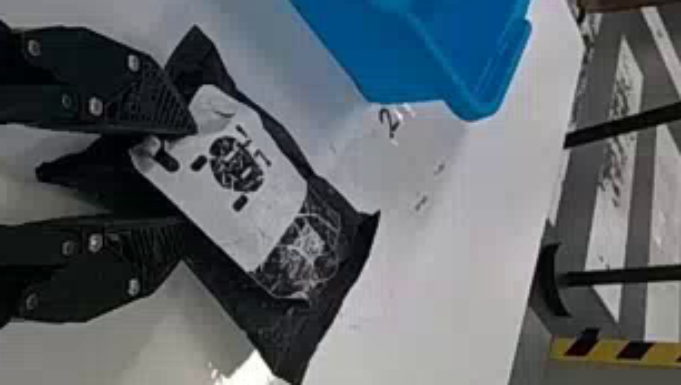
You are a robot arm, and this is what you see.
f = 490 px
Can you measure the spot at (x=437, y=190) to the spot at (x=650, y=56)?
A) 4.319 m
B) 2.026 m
A
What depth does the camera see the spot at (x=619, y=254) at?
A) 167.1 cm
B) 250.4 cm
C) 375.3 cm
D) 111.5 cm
B
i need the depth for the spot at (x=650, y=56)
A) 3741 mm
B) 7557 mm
A
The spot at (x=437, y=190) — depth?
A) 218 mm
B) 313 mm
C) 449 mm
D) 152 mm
B
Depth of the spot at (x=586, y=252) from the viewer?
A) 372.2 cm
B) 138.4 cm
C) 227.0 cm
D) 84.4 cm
C
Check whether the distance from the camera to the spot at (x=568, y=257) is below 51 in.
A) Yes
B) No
B
